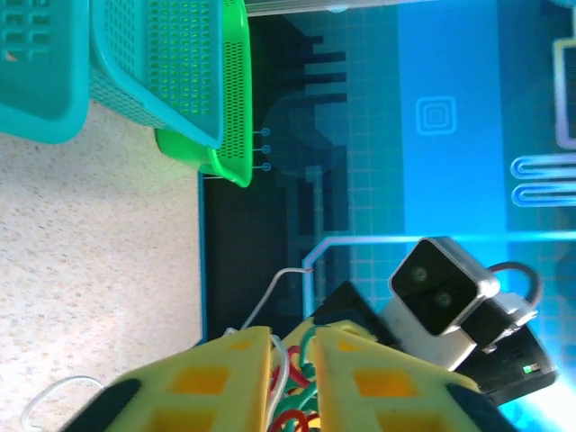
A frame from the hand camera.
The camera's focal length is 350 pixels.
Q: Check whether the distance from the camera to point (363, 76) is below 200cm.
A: yes
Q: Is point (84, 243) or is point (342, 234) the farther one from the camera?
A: The more distant is point (342, 234).
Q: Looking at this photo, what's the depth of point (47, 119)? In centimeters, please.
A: Its depth is about 17.8cm.
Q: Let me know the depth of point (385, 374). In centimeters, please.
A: Around 7.0cm.
